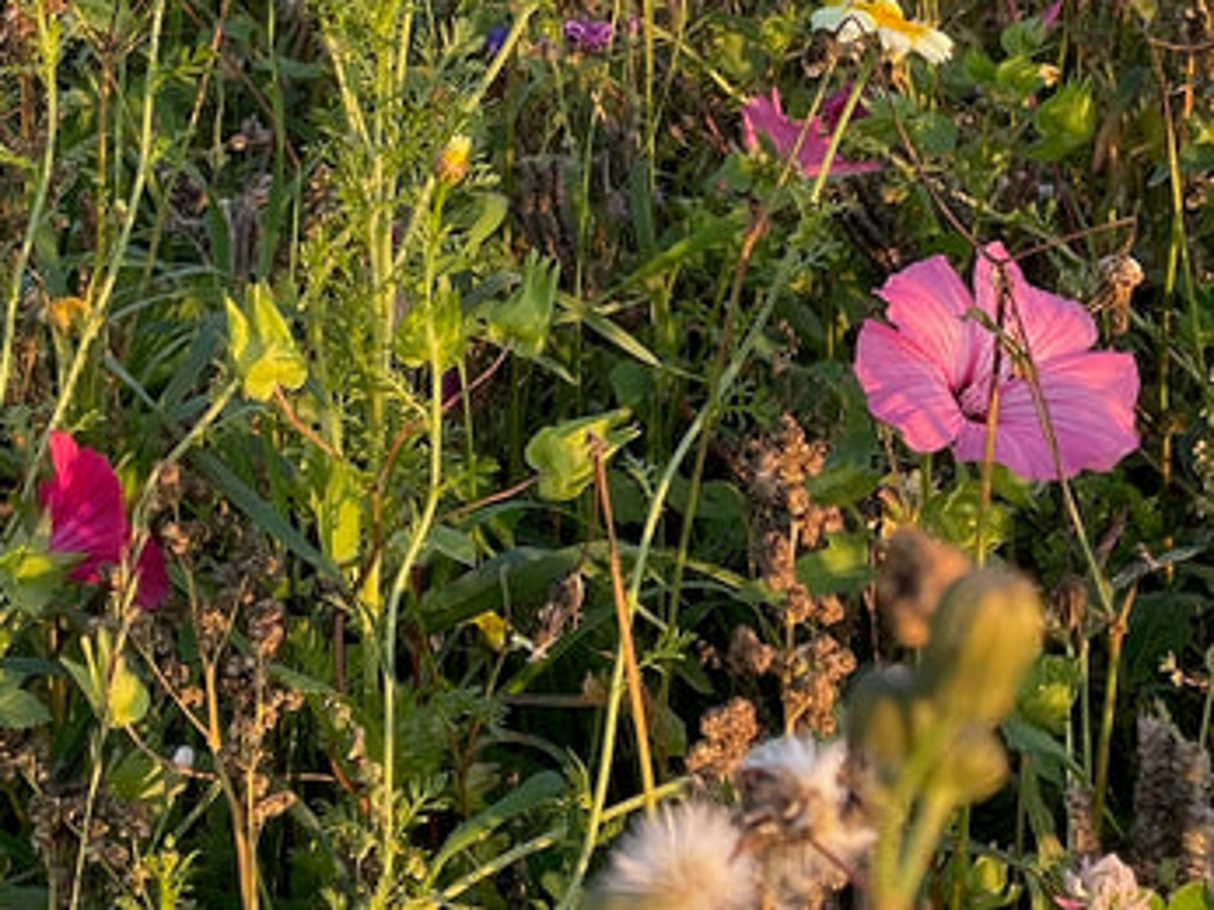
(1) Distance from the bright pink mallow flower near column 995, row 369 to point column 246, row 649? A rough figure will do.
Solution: Looks like 7 inches.
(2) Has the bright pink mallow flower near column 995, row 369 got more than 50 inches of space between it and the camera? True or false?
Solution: false
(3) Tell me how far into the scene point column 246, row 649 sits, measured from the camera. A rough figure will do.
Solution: It's roughly 25 inches from the lens.
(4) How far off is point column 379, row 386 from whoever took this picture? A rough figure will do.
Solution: Depth: 26 inches.
